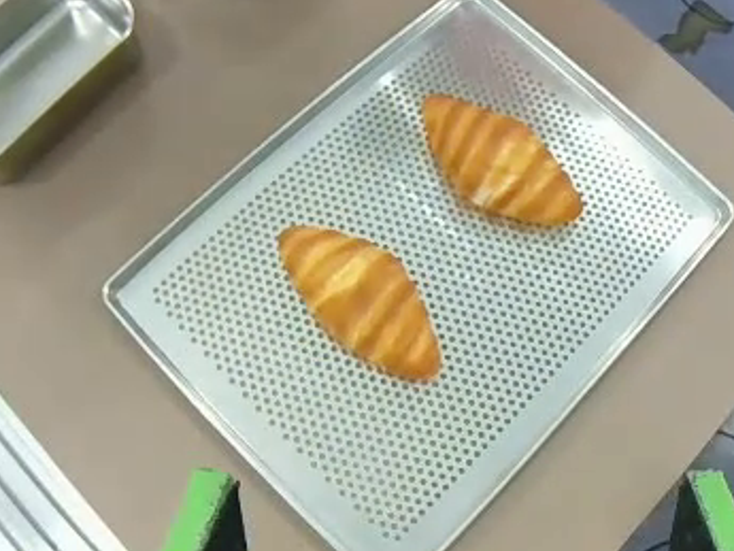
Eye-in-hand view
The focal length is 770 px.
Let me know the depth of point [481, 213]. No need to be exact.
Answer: It's about 59 cm away.
